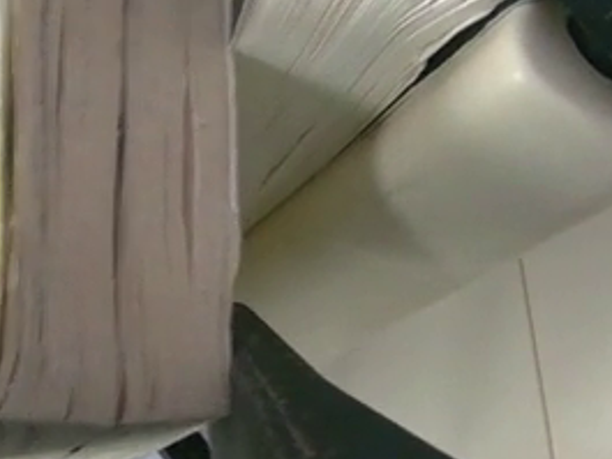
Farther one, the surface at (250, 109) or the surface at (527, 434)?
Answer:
surface at (527, 434)
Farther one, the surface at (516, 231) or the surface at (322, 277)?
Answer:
surface at (322, 277)
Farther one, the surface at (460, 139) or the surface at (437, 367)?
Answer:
surface at (437, 367)
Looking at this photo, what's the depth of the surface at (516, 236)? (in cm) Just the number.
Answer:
14
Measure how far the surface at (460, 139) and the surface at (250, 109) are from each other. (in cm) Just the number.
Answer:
3
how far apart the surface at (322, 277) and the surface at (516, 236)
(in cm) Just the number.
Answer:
4
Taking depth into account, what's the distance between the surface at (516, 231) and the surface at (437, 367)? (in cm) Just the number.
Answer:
34
